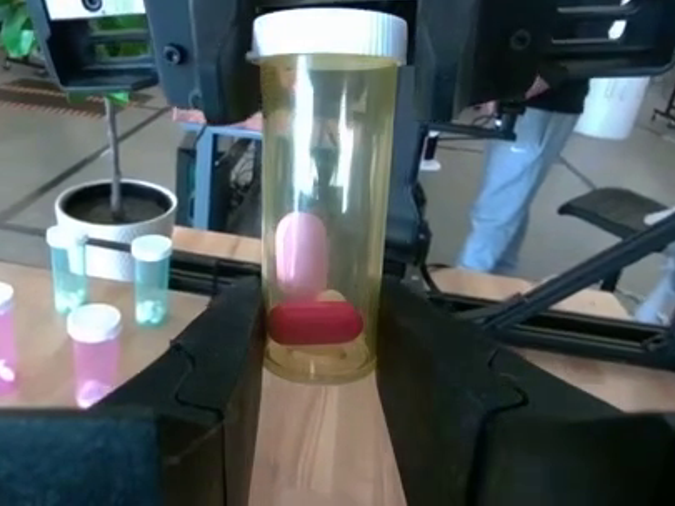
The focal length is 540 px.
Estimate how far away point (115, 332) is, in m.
0.29
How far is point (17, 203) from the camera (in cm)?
284.5
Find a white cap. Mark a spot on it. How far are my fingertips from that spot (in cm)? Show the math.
Where the fingertips would meet: at (326, 305), depth ≈ 11.0 cm
White cap: at (297, 30), depth ≈ 8.9 cm
Forward = object depth - fingertip depth = 8.9 - 11.0 = -2.1 cm
Right of the fingertips ≈ -0.7 cm
Down from the fingertips ≈ -4.9 cm
Total distance = √(forward² + right² + down²) = √((-2.1)² + (-0.7)² + (-4.9)²) = 5.4 cm
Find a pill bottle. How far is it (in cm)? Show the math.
Position in the image: (330, 50)
Edges: (295, 380), (332, 9)
Span in pixels = √((332 - 295)² + (380 - 9)²) = 373 px
True span ≈ 6.4 cm
Distance = focal length · true span / span in pixels = 540 · 6.4 / 373 = 9.3 cm
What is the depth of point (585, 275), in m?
0.60
